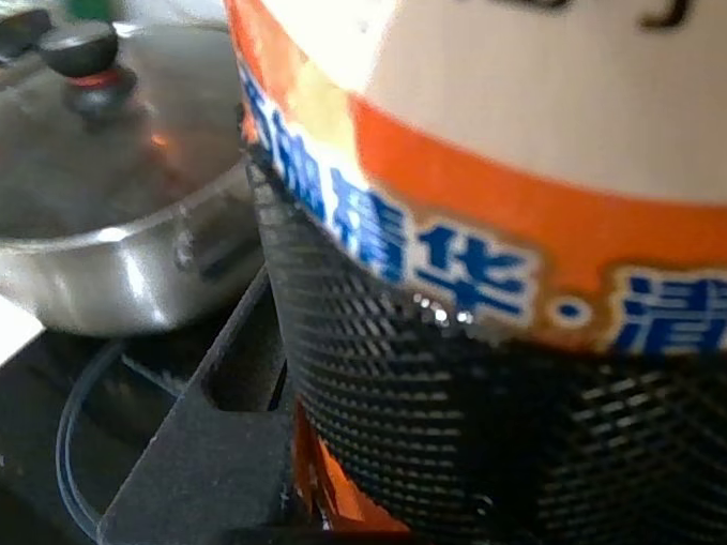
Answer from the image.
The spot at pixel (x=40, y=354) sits 50.9cm from the camera.
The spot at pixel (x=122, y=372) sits 49.2cm from the camera.
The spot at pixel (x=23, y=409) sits 48.7cm from the camera.
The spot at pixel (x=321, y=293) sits 6.5cm from the camera.
